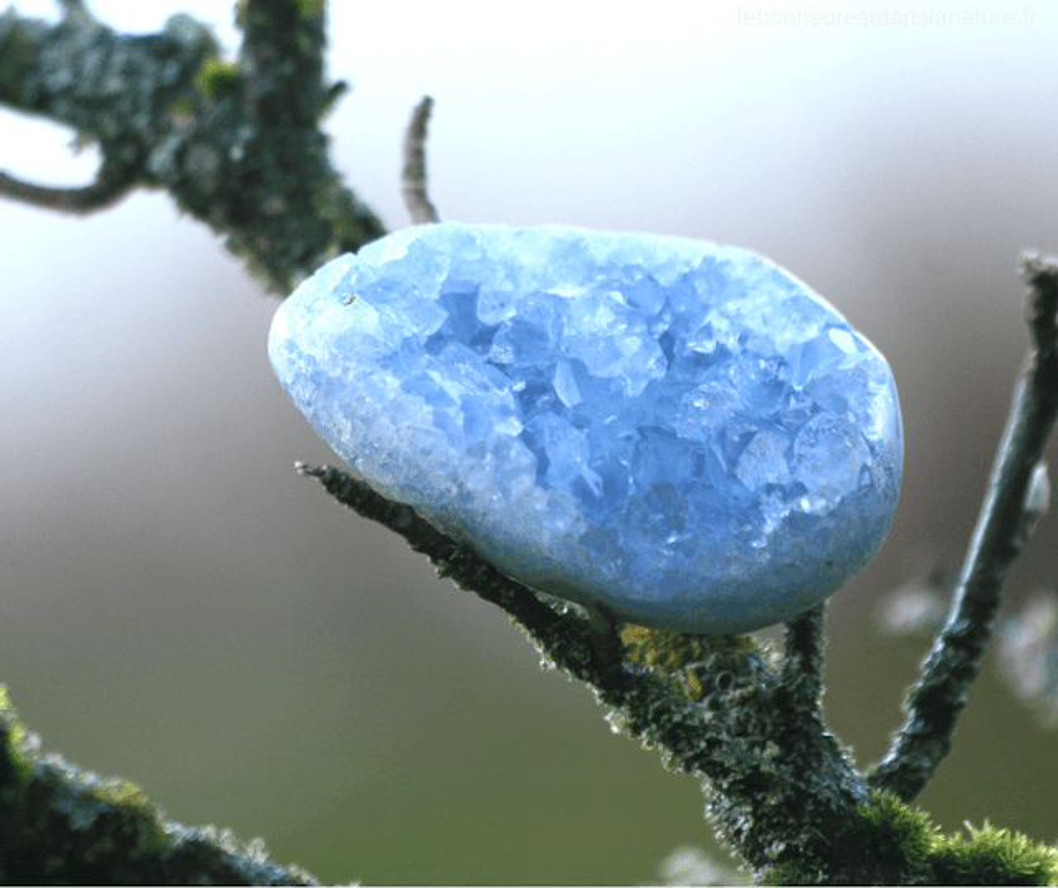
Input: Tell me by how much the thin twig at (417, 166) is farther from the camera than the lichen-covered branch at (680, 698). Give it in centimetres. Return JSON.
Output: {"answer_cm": 5.2}
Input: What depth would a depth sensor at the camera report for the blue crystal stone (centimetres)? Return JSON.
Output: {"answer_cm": 15.6}
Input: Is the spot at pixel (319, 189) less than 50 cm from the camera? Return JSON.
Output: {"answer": true}
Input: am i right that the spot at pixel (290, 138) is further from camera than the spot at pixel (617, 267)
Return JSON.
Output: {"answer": true}
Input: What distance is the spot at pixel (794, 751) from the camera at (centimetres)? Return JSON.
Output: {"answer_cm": 17.3}
